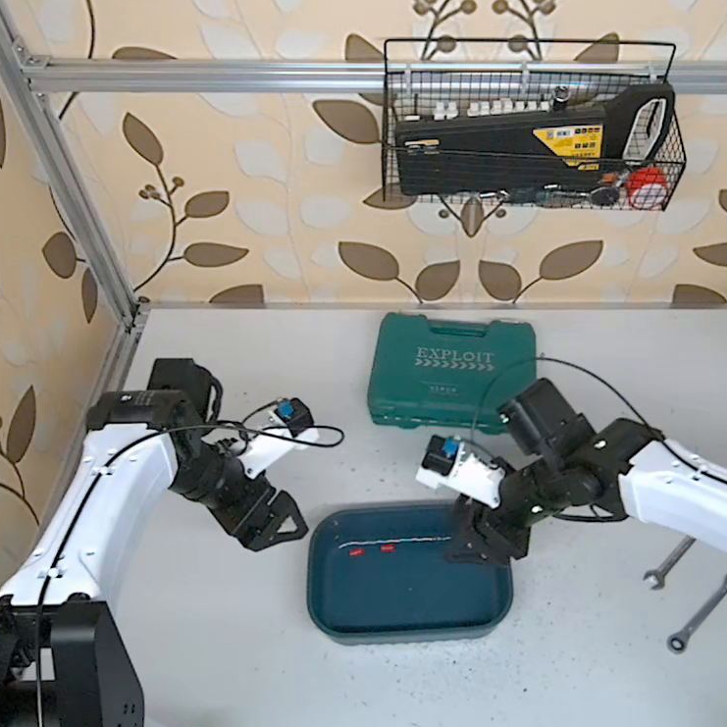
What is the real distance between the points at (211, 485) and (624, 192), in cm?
60.0
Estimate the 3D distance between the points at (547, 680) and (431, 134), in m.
0.654
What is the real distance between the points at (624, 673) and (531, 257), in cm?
64.3
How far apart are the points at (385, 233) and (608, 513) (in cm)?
64.5
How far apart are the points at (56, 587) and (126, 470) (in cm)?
11.0
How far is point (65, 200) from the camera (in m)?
1.071
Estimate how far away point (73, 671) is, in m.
0.424
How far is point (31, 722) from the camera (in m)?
0.445
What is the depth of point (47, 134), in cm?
98.8
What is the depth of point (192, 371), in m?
0.716
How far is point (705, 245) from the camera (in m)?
1.149
